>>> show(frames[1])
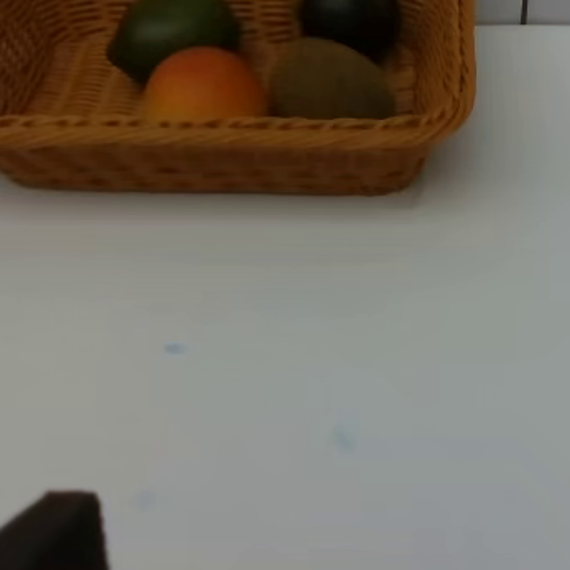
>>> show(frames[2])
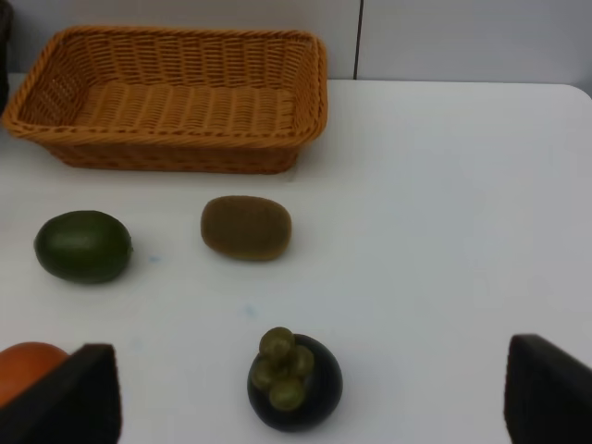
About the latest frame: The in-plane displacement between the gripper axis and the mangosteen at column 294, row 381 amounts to 0.5cm left and 14.7cm down.
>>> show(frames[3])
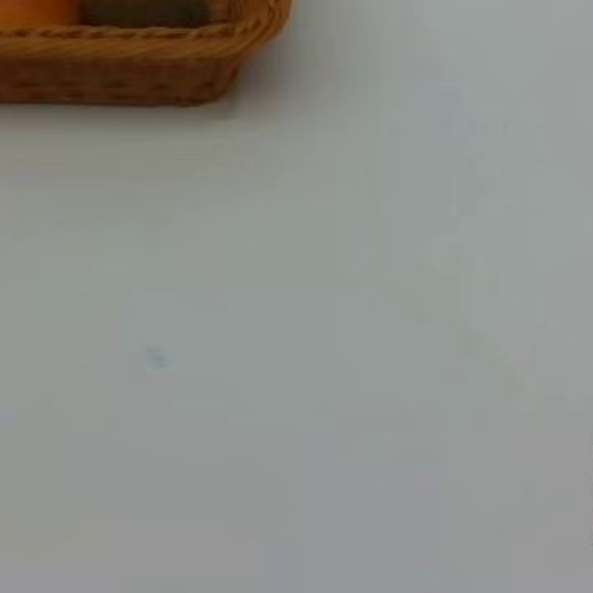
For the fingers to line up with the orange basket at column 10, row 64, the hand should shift 10.1cm left.
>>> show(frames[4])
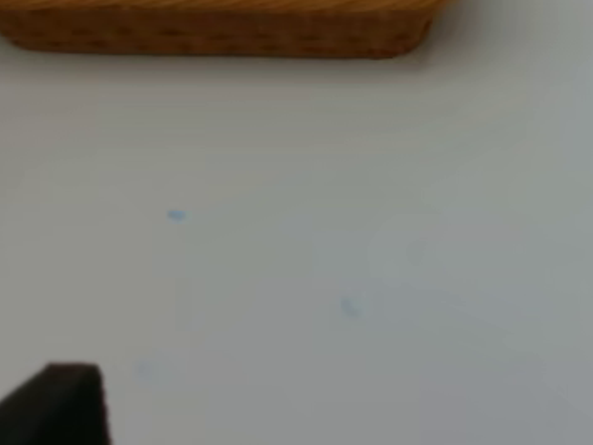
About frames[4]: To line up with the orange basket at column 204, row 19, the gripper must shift left.
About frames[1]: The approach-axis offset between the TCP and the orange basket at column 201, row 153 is 35.3cm.
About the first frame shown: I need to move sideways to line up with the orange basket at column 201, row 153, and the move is 10.1cm left.
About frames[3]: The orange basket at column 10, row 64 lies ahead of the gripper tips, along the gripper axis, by 35.4cm.
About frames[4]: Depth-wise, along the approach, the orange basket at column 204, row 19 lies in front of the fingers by 39.9cm.
